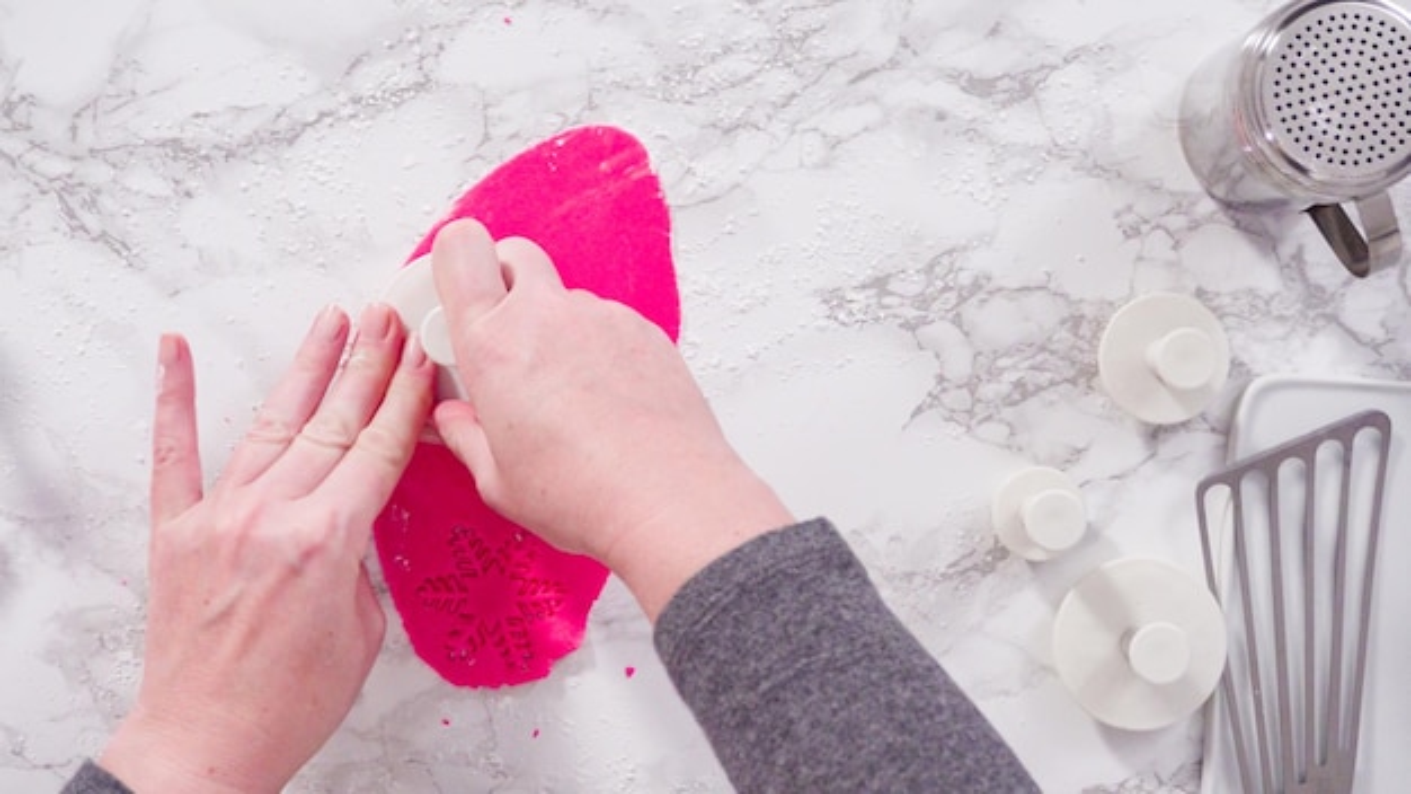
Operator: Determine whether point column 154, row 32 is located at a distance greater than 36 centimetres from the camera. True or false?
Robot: true
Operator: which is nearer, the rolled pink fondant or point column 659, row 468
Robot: That would be point column 659, row 468.
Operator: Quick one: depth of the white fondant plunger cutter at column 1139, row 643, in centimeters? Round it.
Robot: That's 66 centimetres.
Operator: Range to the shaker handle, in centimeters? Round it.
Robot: Roughly 68 centimetres.
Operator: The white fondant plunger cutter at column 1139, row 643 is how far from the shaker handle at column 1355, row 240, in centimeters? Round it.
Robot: Straight line: 15 centimetres.
